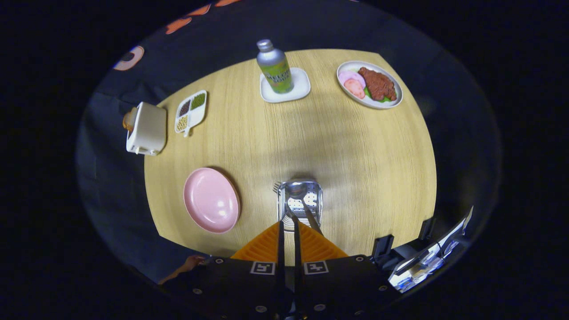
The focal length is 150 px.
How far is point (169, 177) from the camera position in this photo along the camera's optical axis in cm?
41.7

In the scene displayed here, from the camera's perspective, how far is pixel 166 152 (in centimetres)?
42.8

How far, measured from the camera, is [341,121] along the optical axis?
1.065 feet

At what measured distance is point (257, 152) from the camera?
356mm

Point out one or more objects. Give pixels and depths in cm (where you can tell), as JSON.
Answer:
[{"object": "wire cutlery holder", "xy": [297, 202]}, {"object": "counter", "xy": [355, 146], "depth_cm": 31.5}, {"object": "fork", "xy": [280, 192], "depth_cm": 30.5}, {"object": "pink plate", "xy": [211, 199], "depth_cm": 36.9}]

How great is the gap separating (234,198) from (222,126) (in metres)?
0.237

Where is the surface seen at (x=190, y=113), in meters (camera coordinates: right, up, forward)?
(-0.347, 0.212, 0.398)

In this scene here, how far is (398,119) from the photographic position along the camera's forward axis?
0.293m

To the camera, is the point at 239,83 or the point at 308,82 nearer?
the point at 308,82

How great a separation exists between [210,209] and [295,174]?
0.918ft

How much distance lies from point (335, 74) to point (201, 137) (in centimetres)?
46.6

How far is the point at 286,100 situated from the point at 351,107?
0.168 metres

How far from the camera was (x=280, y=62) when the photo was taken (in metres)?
0.213

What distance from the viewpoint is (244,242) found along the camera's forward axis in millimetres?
351

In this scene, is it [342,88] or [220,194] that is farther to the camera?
[220,194]

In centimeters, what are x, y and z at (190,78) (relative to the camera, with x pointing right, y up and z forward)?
(-47.7, 48.8, 45.7)

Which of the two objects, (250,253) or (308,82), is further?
(308,82)

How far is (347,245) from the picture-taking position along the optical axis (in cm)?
30.2
